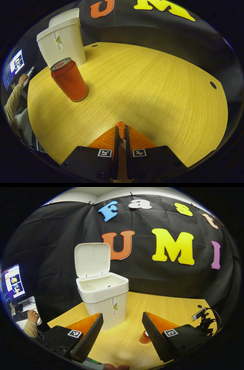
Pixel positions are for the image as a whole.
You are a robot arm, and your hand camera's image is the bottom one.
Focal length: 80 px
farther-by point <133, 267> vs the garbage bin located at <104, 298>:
387 millimeters
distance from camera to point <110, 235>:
644 millimeters
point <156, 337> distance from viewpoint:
65 millimeters
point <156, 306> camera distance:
522 millimeters
